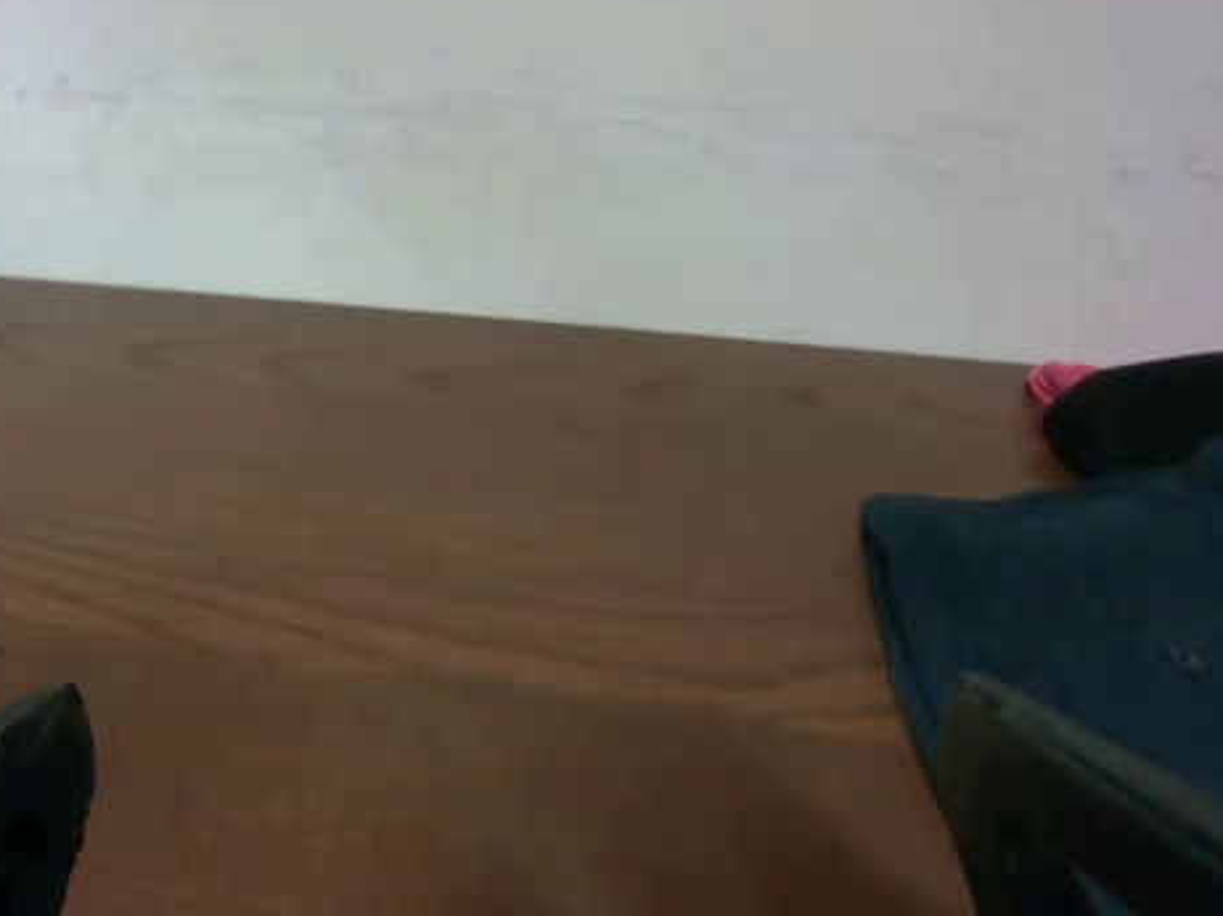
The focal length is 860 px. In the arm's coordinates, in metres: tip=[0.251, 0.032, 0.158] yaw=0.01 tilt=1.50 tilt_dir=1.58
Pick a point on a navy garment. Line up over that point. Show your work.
Navy garment: pixel (1144, 594)
Where the gripper would land: below the image
Error right in the image ≈ 0.259 m
Error up in the image ≈ 0.207 m
Image right, in the arm's axes = (cos(yaw), sin(yaw)) = (cos(0.01), sin(0.01)) = (1.000, 0.010)
Image up, in the arm's axes = (-sin(yaw), cos(yaw)) = (-0.010, 1.000)
Move = error right · image right + error up · image up = 0.259 · (1.000, 0.010) + 0.207 · (-0.010, 1.000) = (0.257, 0.210) m
Goal = tip + move = (0.251, 0.032) + (0.257, 0.210) = (0.508, 0.242) m
Distance to move = √(0.257² + 0.210²) = 0.332 m
Lined up before the move (within 0.02 m)? 0.332 ≥ 0.02, so no
